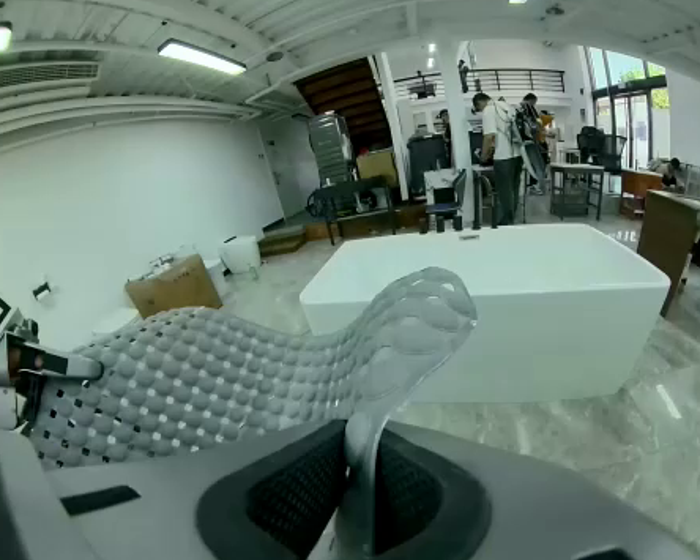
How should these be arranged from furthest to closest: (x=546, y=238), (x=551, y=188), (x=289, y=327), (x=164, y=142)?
(x=551, y=188) > (x=164, y=142) > (x=289, y=327) > (x=546, y=238)

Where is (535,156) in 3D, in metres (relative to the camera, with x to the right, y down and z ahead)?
(2.145, -1.482, 2.226)

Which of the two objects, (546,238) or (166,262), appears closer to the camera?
(546,238)

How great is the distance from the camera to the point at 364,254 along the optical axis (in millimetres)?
1230

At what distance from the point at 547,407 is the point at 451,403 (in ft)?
1.43

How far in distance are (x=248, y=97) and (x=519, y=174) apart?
418.9 cm

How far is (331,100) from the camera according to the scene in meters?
3.75

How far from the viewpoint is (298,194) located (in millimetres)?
5447

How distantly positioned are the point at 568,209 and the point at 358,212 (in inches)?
126.13

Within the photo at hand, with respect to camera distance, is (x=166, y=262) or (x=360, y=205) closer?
(x=166, y=262)

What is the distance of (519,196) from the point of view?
277.5cm

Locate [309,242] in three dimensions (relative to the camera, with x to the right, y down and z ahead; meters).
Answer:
(-0.708, -0.672, 4.163)

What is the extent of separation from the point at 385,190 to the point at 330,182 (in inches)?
35.37

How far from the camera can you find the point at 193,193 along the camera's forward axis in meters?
2.96

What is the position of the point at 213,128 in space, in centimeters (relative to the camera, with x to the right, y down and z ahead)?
(-220.9, -250.7, 327.8)

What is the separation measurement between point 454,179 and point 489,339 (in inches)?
102.40

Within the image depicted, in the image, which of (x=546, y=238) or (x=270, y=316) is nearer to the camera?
(x=546, y=238)

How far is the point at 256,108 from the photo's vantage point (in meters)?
3.68

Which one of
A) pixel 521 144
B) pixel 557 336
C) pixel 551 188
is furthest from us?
pixel 551 188

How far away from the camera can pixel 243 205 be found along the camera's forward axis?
395.7 cm

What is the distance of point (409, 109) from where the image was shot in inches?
145.94

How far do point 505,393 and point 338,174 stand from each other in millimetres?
3577

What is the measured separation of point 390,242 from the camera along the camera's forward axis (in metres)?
1.33
